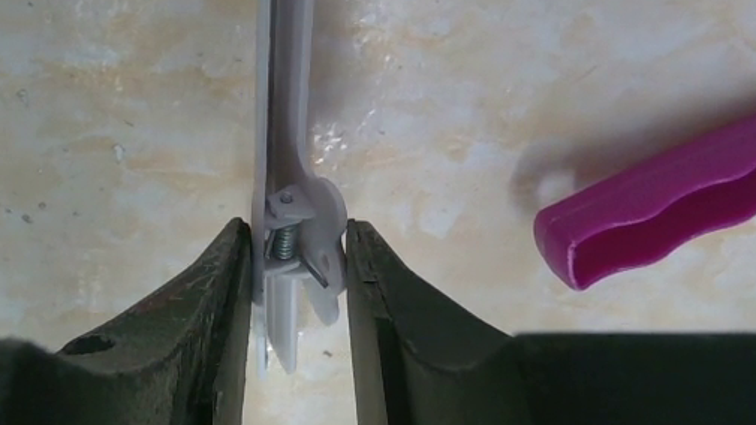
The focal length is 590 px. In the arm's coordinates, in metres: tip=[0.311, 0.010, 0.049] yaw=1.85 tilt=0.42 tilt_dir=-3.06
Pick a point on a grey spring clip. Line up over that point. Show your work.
Grey spring clip: at (289, 237)
Spot straight below the gripper: (305, 229)
Gap right in the picture ≈ -0.005 m
Gap up in the picture ≈ 0.002 m
Picture right, in the arm's axes = (cos(yaw), sin(yaw)) = (cos(1.85), sin(1.85)) = (-0.276, 0.961)
Picture up, in the arm's axes = (-sin(yaw), cos(yaw)) = (-0.961, -0.276)
Move = gap right × picture right + gap up × picture up = -0.005 × (-0.276, 0.961) + 0.002 × (-0.961, -0.276) = (-0.001, -0.005) m
Target = tip + move = (0.311, 0.010) + (-0.001, -0.005) = (0.310, 0.005) m
Distance to move = √((-0.001)² + (-0.005)²) = 0.005 m
Lined up before moving (within 0.02 m)? 0.005 < 0.02, so yes
